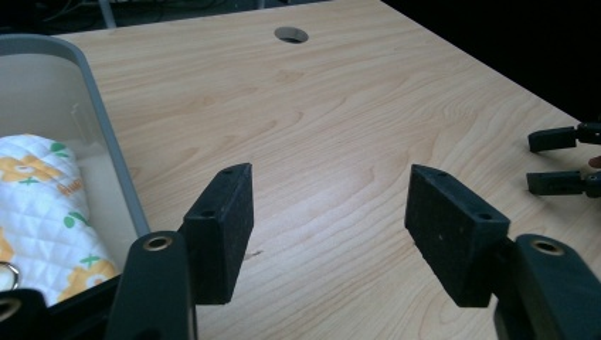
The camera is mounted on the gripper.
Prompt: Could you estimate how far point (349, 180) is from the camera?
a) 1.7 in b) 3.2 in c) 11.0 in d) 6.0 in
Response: c

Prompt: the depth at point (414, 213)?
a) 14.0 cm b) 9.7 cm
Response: b

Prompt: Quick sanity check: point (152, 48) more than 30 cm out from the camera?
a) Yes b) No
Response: a

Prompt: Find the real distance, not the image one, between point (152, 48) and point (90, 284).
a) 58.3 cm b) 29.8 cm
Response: b

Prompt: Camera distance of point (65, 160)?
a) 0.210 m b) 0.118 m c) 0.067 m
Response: a

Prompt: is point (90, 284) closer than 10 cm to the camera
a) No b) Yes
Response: a

